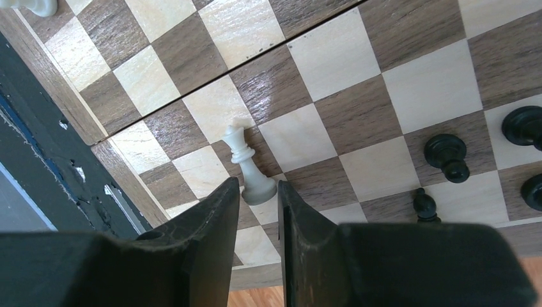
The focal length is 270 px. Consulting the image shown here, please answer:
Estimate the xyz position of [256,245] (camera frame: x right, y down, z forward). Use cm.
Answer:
(-0.8, 6.1, 18.0)

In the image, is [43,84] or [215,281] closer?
[215,281]

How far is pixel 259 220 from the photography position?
16.9 centimetres

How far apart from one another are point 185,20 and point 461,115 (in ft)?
0.412

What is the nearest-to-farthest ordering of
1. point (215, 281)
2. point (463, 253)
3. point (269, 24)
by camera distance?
point (463, 253), point (215, 281), point (269, 24)

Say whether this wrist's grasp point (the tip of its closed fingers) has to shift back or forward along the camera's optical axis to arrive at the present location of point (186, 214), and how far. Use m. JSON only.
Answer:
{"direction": "back", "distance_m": 0.054}

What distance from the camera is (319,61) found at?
11.7 centimetres

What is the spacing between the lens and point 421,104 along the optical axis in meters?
0.114

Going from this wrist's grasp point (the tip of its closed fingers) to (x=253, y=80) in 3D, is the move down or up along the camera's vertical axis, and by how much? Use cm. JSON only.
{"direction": "up", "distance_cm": 5.1}

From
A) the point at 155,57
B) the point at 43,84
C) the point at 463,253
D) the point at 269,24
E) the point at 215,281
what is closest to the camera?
the point at 463,253

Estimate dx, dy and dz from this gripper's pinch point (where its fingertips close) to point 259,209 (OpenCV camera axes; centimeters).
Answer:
(0.1, 1.6, 1.5)

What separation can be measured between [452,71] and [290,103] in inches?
2.59

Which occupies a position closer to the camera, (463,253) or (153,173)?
(463,253)

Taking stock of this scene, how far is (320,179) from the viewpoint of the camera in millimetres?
144

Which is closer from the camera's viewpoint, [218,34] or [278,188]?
[218,34]

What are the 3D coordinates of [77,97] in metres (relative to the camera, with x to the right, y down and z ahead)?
(-0.113, -0.032, 0.160)

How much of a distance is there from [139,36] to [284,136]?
0.283ft

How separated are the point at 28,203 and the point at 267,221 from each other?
0.258 metres

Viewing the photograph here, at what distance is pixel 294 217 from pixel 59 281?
68mm

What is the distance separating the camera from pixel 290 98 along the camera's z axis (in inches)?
5.02

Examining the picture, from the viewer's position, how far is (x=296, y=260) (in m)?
0.065

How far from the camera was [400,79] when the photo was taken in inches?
4.40

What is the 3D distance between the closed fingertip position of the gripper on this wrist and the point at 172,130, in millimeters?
57

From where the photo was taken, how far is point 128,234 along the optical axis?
10.08 inches

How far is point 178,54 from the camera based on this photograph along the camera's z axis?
13.2cm

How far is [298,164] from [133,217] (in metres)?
0.175

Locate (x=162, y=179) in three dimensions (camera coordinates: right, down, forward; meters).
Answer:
(-0.067, 0.017, 0.173)
